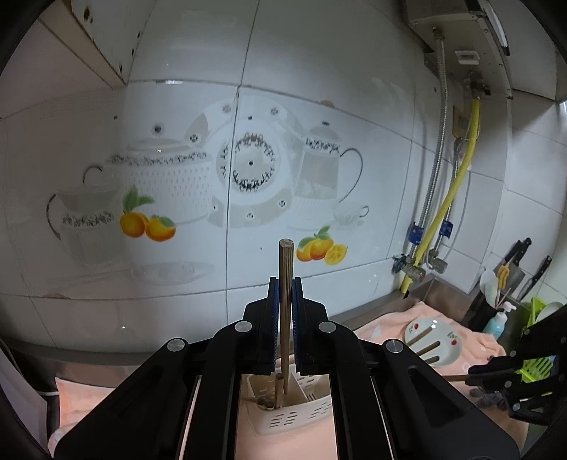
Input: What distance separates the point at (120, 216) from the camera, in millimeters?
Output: 183mm
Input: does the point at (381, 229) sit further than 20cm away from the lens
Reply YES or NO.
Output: YES
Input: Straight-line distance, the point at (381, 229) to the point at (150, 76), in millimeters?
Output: 420mm
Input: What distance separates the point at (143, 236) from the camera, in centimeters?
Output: 20.3cm
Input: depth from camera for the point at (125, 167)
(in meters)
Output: 0.170m
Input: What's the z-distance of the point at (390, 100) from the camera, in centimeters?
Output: 29.0cm
